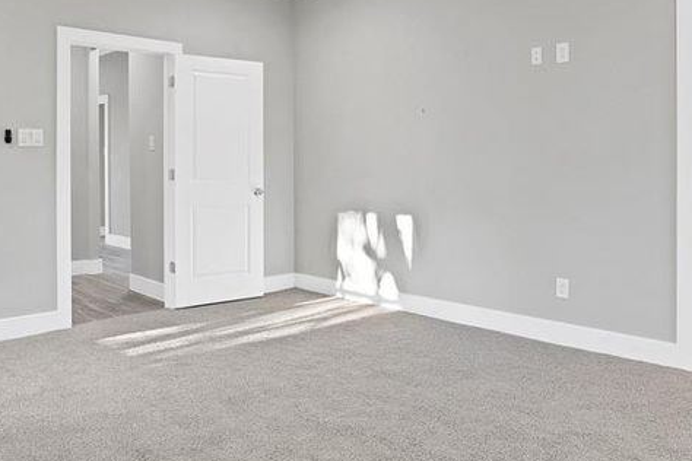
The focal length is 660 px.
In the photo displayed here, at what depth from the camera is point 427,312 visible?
5.25 m

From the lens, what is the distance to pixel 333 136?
5.83 metres

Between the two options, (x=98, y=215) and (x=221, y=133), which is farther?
(x=98, y=215)

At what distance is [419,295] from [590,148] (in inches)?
67.0

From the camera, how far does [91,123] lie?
7.36 m

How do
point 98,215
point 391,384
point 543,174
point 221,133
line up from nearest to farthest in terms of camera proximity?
1. point 391,384
2. point 543,174
3. point 221,133
4. point 98,215

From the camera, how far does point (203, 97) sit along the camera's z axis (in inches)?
210

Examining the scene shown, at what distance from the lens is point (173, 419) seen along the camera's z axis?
3.01 meters

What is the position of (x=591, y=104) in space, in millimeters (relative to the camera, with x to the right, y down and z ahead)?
(1507, -804, 4303)

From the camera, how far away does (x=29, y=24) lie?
4.15 m

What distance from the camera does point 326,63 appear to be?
5.81 meters

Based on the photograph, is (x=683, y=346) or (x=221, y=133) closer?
(x=683, y=346)

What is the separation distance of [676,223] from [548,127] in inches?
37.4

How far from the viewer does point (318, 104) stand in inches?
233

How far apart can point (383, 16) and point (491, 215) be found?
1858 millimetres

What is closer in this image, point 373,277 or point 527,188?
point 527,188

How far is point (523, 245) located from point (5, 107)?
11.9 feet

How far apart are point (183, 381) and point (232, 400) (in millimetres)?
406

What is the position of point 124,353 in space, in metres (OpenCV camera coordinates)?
(-1.39, 0.77, 4.01)

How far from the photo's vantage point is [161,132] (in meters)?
5.54

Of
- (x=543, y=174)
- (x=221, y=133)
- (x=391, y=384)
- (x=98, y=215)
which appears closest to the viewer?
(x=391, y=384)

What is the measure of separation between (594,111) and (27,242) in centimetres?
380

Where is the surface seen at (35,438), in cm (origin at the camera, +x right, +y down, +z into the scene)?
(-133, 89, 273)
